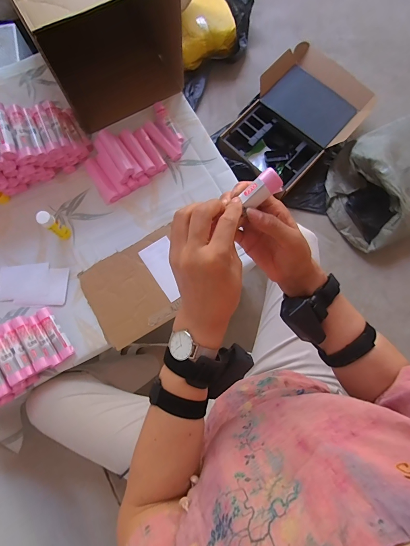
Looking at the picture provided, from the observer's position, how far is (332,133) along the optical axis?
1247 mm

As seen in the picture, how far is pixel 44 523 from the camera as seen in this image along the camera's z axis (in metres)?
0.64

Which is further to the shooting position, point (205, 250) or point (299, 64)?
point (299, 64)

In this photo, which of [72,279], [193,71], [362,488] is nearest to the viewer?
[362,488]

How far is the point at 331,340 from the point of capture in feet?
1.27

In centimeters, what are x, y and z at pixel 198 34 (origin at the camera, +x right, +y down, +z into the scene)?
(-2.8, -106.5, 128.6)

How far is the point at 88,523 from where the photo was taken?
726 mm

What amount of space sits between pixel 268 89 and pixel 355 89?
38.7 centimetres

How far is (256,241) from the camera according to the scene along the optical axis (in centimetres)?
38.6

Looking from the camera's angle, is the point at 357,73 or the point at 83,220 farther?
the point at 357,73

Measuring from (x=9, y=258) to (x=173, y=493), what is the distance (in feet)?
2.04

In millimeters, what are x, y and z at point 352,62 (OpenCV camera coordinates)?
(725, -1038, 1415)

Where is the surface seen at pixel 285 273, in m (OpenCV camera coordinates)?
(0.104, 0.000, 0.373)

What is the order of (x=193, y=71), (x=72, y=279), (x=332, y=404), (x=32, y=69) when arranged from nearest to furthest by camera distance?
1. (x=332, y=404)
2. (x=72, y=279)
3. (x=32, y=69)
4. (x=193, y=71)

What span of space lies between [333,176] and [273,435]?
1.24m

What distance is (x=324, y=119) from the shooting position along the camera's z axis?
4.078 ft

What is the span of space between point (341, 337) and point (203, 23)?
1.51 m

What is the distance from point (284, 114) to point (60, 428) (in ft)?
4.48

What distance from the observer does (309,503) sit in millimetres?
221

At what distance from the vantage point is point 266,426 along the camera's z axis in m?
0.32

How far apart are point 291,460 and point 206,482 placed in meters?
0.09

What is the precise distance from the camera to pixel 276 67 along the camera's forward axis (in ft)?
4.11
